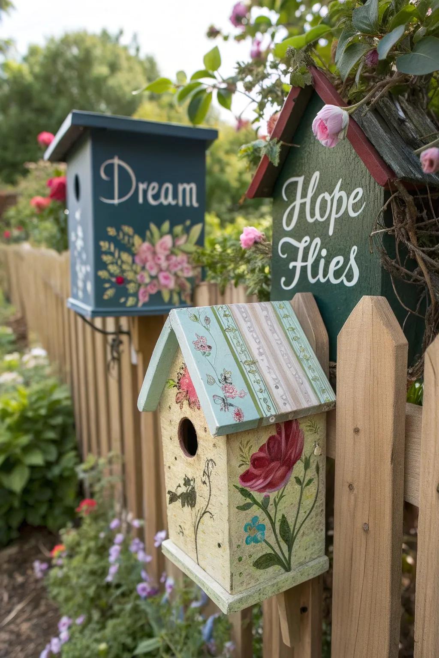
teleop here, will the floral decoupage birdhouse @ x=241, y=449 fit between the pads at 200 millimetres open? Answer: Yes
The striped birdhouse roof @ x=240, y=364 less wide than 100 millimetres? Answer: No
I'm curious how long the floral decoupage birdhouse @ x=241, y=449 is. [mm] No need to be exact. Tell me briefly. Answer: close to 236 millimetres
